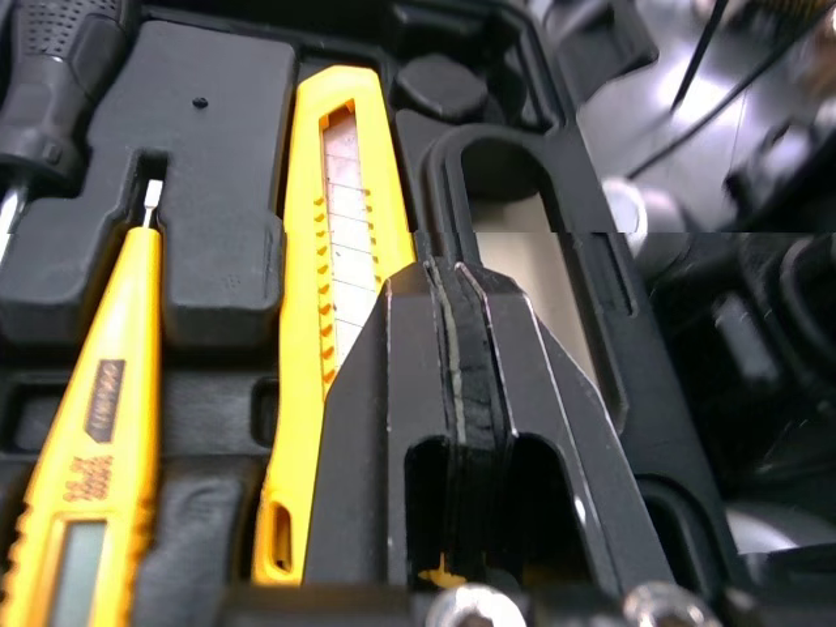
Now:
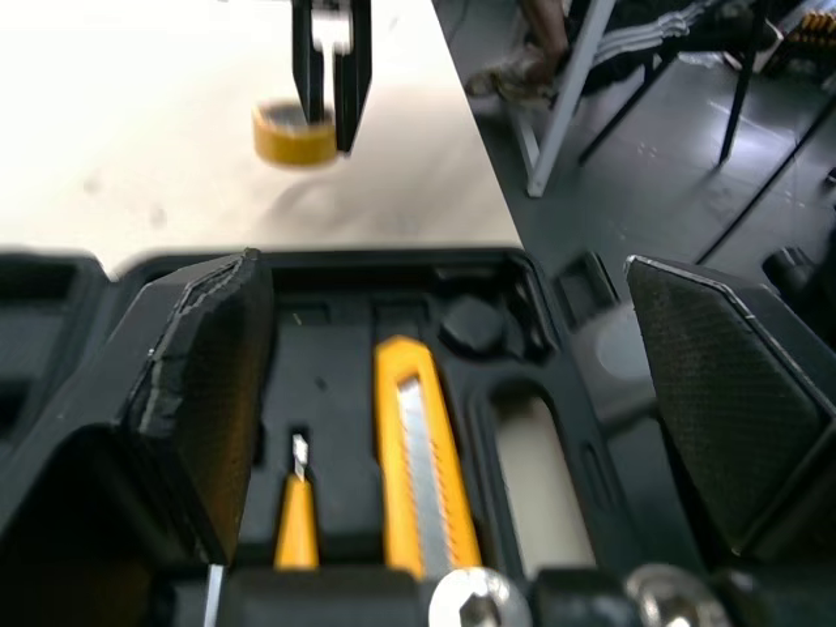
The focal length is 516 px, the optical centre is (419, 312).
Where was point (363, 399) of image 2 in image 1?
[267, 133]
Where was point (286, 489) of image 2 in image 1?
[116, 234]
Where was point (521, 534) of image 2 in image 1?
hidden
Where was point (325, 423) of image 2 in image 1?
[199, 155]
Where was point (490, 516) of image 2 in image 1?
hidden
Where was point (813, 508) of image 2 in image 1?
on the gripper
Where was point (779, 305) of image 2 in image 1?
on the gripper
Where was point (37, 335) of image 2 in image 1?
out of view
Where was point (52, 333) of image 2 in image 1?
out of view
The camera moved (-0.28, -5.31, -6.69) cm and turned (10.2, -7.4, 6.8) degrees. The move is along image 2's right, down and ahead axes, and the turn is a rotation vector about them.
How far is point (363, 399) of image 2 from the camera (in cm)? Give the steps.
In image 1: (267, 133)
Lens distortion: small
Corrected for the turn = (267, 133) rotated by (-10.2, 7.4, -6.8) degrees = (328, 248)
Disparity in y = 248 - 399 = -151 px
Pixels from centre = 248 - 312 = -64 px
Depth = (focal length * move down - pixels from centre * move ahead) / disparity = (516 * (-5.31) - (-64) * (-6.69)) / (-151) = (-2739.96 - 428.16) / (-151) = -3168.12 / (-151) = 21.0 cm
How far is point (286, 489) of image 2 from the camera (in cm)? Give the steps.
In image 1: (116, 234)
Lens distortion: small
Corrected for the turn = (116, 234) rotated by (-10.2, 7.4, -6.8) degrees = (200, 358)
Disparity in y = 358 - 489 = -131 px
Pixels from centre = 358 - 312 = 46 px
Depth = (focal length * move down - pixels from centre * move ahead) / disparity = (516 * (-5.31) - 46 * (-6.69)) / (-131) = (-2739.96 - (-307.74)) / (-131) = -2432.22 / (-131) = 18.6 cm
